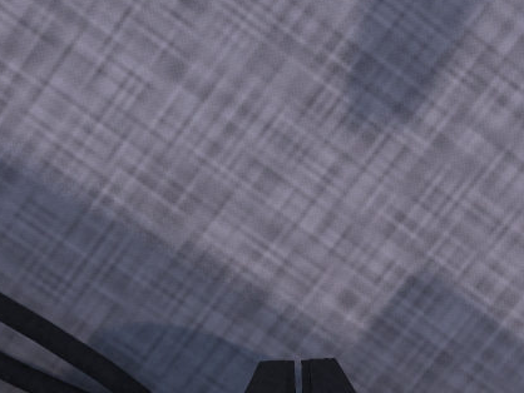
State the distance between the gripper fingertips and the point at <9, 362>. I need it in centimeters. Reply in plain English.

The fingertips are 5.3cm from the point at <9, 362>.

